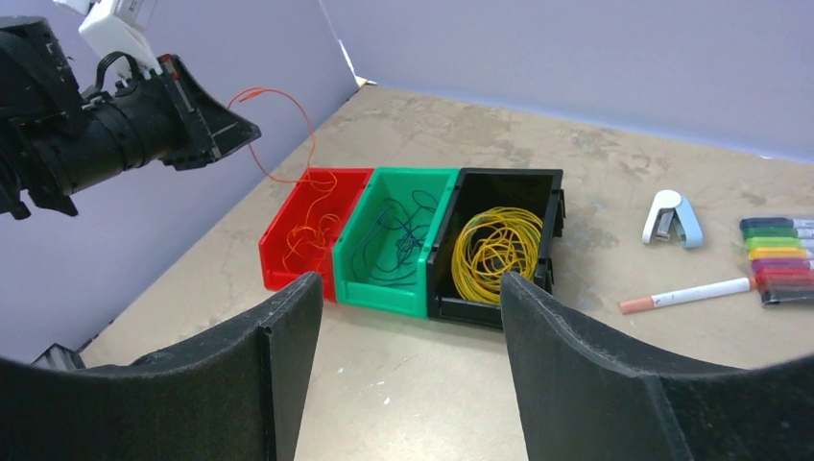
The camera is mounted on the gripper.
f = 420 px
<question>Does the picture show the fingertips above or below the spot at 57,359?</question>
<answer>Above</answer>
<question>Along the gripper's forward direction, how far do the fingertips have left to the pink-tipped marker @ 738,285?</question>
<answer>12.8 cm</answer>
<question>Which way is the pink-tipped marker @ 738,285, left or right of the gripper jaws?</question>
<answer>Right</answer>
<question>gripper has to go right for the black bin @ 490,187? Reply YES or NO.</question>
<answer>YES</answer>
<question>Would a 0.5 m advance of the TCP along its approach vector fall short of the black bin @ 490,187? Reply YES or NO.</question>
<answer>NO</answer>
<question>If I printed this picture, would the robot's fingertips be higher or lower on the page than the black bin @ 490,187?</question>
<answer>Lower</answer>
